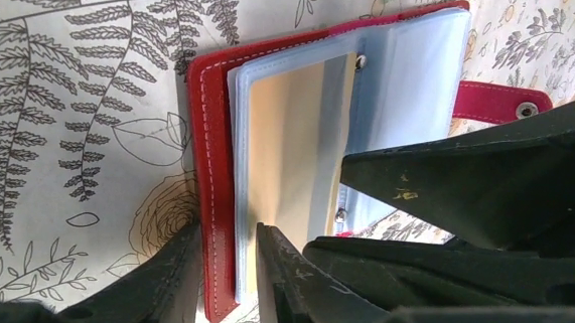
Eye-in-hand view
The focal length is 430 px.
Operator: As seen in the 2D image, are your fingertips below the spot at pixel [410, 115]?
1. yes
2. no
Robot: 1. yes
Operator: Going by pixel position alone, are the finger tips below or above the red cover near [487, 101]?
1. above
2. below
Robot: 2. below
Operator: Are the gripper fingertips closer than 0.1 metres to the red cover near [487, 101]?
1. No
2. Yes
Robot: 1. No
